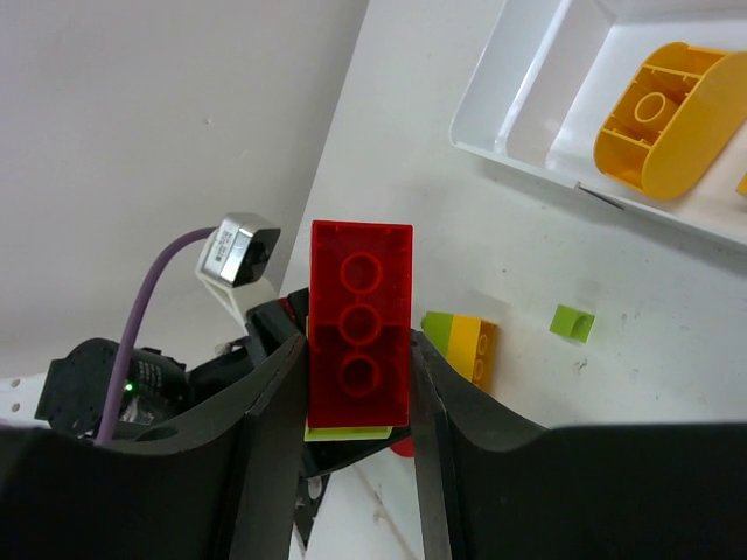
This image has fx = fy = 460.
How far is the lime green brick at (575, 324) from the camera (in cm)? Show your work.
Physical span ≈ 2.1 cm
Opposite edges: (553, 317), (591, 329)
Span in the image = √((591 - 553)² + (329 - 317)²) = 40 px
Depth = focal length · physical span / span in the image = 460 · 2.1 / 40 = 24.1 cm
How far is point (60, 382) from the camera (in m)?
0.262
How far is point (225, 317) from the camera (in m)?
0.774
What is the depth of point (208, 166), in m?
0.701
